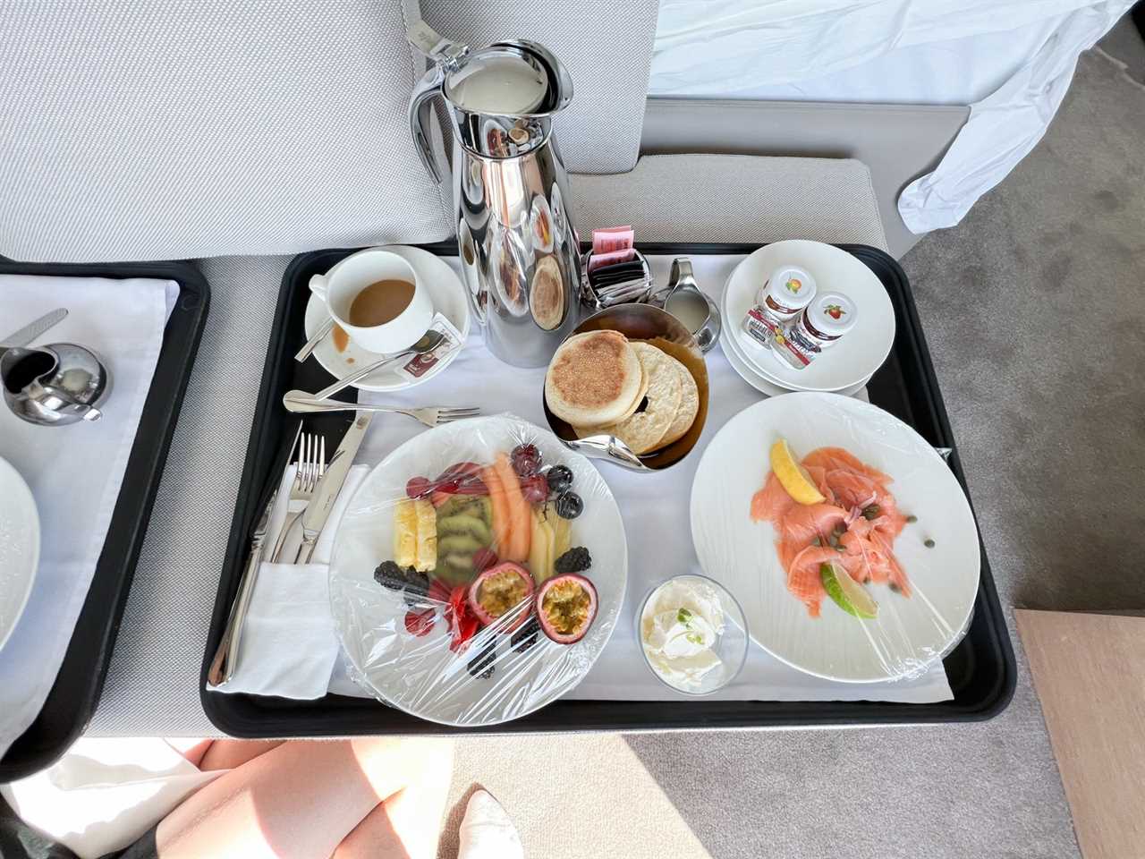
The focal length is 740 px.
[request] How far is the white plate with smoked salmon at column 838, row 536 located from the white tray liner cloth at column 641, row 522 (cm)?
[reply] 15.9
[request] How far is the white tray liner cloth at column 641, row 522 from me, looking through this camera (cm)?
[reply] 61.8
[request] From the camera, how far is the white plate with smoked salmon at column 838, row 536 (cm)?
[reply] 59.4
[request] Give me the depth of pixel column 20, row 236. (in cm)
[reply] 63.6
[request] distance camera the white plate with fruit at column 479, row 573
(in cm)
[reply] 56.8
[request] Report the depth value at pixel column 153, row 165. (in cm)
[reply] 60.5
